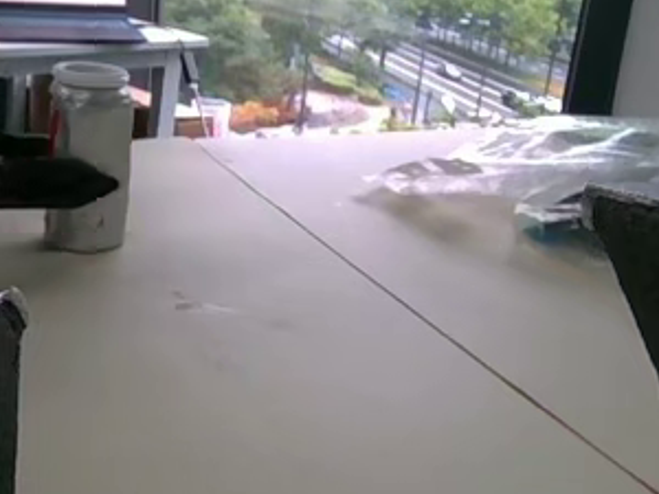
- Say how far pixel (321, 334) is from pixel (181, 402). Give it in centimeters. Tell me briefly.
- Around 11.0 centimetres.
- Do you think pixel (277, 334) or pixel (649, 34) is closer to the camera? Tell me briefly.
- Closer: pixel (277, 334)
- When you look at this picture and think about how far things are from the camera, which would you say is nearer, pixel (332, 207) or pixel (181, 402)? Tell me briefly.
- Closer: pixel (181, 402)
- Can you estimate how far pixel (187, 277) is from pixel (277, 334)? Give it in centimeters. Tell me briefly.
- Best guess: 8.2 centimetres.
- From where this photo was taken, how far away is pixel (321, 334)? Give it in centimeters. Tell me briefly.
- Approximately 46.3 centimetres.
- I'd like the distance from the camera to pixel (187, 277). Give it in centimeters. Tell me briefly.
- Pixel (187, 277) sits about 50.8 centimetres away.
